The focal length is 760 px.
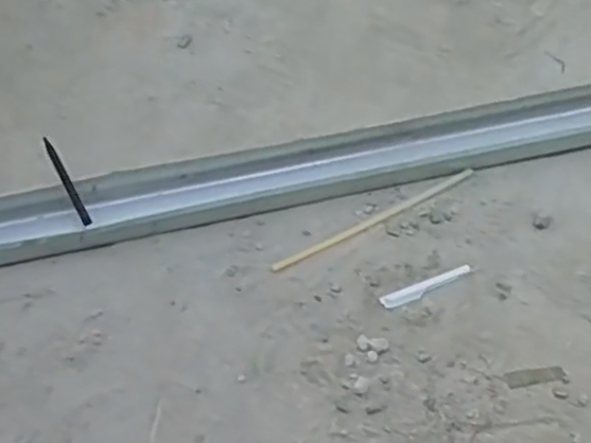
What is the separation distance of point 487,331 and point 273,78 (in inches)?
17.26

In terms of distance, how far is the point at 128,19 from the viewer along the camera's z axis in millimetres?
1070

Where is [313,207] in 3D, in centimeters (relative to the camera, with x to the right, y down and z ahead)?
(2.1, -1.6, 86.4)

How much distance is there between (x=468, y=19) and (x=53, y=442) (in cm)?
76.6

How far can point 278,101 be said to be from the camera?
96.3cm

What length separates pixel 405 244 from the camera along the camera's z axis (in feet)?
2.720

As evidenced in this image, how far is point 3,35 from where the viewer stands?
1.046m

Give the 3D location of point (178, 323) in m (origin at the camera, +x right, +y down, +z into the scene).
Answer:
(-0.118, 0.104, 0.769)

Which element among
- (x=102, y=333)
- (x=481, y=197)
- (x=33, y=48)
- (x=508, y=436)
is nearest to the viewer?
(x=508, y=436)

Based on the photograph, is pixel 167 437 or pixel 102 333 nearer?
pixel 167 437

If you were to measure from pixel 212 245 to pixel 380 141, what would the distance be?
242 millimetres

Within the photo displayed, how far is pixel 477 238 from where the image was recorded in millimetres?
832

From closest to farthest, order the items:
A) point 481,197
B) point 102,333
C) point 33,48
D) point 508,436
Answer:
point 508,436 < point 102,333 < point 481,197 < point 33,48

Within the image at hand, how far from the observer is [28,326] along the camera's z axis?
0.772 m

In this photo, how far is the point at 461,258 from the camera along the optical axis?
2.685 feet

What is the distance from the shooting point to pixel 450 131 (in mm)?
913

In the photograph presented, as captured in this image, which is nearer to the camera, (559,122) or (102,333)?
(102,333)

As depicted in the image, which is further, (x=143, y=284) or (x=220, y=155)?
(x=220, y=155)

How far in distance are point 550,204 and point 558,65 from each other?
9.71 inches

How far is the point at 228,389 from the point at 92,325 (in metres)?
0.159

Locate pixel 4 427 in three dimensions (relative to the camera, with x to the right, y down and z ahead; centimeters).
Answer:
(-27.0, 19.2, 71.0)

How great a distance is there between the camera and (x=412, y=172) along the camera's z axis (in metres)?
0.878

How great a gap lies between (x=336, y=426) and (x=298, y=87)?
45.7 centimetres
